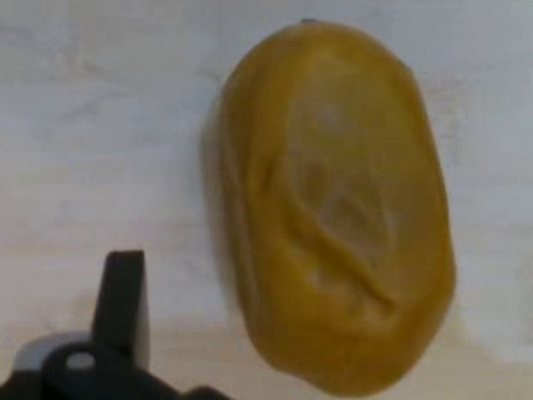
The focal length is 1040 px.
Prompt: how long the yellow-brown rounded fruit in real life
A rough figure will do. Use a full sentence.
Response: The estimated length of the yellow-brown rounded fruit is 92 millimetres.

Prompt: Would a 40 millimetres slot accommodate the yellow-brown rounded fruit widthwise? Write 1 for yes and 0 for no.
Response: 0

